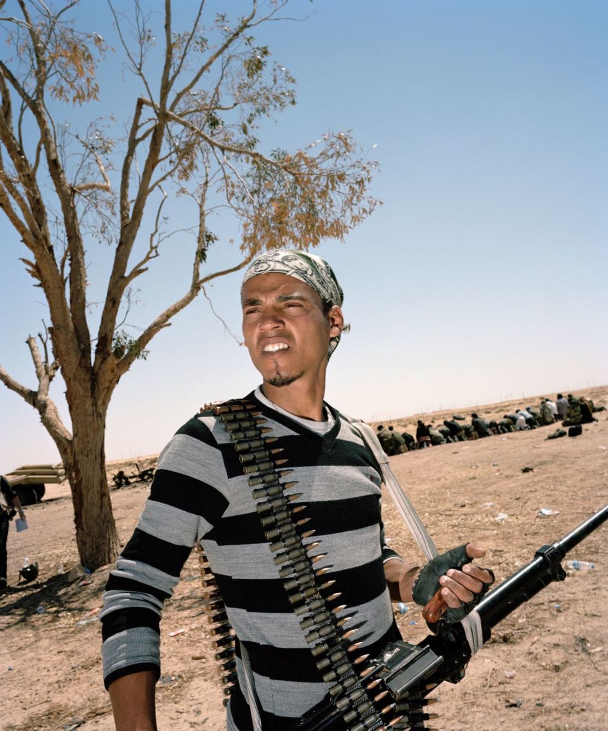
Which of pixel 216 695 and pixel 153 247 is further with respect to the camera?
pixel 153 247

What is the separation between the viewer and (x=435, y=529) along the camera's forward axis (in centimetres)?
845

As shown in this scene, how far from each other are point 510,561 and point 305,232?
23.6 feet

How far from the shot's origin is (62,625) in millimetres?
7215

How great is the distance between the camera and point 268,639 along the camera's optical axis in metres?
1.67

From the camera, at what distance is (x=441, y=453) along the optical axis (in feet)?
58.2

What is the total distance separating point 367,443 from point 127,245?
27.9 ft

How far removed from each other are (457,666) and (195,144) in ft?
37.3

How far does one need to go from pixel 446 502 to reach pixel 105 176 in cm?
978

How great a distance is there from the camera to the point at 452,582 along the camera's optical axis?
1.81 metres

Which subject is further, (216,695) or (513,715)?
(216,695)

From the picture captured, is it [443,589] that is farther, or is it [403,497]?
[403,497]

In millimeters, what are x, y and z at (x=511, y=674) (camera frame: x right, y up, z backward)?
(1647, -2447, -4176)

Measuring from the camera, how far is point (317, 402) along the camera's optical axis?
2.07 m

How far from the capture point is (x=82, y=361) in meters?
8.94

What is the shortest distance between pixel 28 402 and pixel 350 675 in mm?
9647

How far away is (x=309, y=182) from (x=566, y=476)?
25.6 ft

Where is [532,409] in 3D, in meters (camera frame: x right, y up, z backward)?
(15.43, -2.96, -35.56)

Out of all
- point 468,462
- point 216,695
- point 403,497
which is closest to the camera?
point 403,497

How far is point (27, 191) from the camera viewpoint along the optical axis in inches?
348

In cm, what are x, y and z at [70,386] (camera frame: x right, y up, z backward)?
(-396, -36, -894)

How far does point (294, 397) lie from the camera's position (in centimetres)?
201

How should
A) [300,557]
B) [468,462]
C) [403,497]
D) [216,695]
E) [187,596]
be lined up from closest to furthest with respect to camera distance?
[300,557], [403,497], [216,695], [187,596], [468,462]
